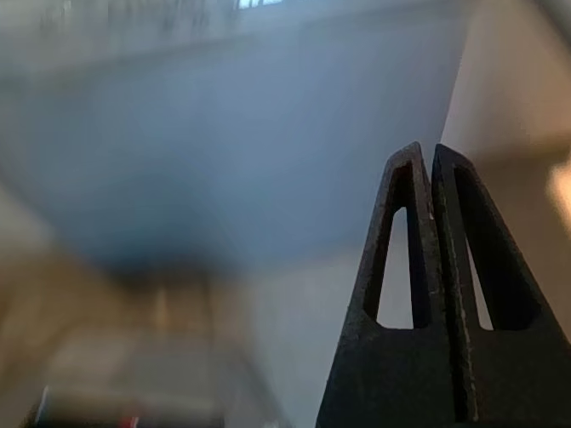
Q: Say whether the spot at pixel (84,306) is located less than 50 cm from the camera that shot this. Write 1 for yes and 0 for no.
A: 0
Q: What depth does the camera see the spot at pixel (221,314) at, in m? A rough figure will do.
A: About 1.15 m.
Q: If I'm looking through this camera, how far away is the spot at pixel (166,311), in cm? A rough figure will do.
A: It's roughly 117 cm from the lens.
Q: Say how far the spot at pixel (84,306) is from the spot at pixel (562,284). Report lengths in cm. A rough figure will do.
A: My estimate is 100 cm.
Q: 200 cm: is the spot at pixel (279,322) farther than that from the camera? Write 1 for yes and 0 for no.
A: 0
